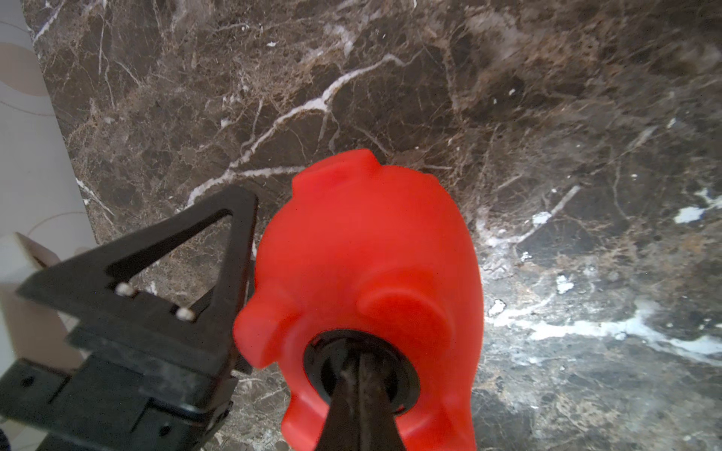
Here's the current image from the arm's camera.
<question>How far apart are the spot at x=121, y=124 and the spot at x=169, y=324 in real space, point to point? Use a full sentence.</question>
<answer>The spot at x=121, y=124 and the spot at x=169, y=324 are 27.1 cm apart.</answer>
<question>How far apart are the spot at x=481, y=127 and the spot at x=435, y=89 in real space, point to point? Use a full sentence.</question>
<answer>The spot at x=481, y=127 and the spot at x=435, y=89 are 3.6 cm apart.</answer>
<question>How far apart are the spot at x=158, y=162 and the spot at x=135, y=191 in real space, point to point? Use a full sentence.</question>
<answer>The spot at x=158, y=162 and the spot at x=135, y=191 are 4.8 cm apart.</answer>
